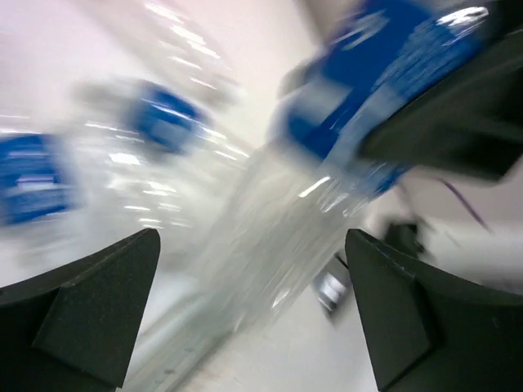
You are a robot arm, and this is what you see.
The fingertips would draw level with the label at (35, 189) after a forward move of 8.8 cm.
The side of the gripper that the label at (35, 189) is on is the left.
